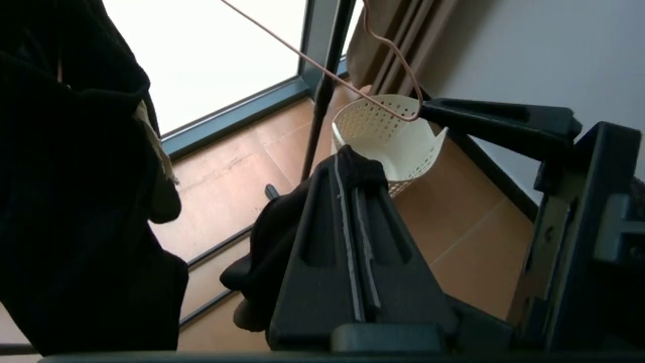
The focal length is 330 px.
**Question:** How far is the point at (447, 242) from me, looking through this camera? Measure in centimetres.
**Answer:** 139 cm.

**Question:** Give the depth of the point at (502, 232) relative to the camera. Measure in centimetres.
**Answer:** 146 cm.

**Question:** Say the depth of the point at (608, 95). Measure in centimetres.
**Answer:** 109 cm.

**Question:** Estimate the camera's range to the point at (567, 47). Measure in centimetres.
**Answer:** 111 cm.

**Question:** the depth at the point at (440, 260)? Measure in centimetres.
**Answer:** 135 cm.

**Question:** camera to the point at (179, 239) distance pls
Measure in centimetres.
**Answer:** 122 cm.

